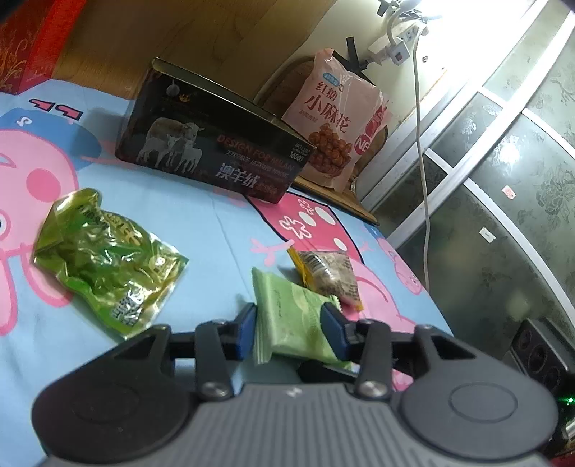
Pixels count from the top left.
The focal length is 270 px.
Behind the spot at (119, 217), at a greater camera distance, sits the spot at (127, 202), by 3 cm.
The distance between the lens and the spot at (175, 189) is 22 cm.
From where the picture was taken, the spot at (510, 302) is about 44 cm away.
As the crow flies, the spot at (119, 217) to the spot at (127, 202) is 3 cm.
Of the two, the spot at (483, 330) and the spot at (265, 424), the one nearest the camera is the spot at (265, 424).
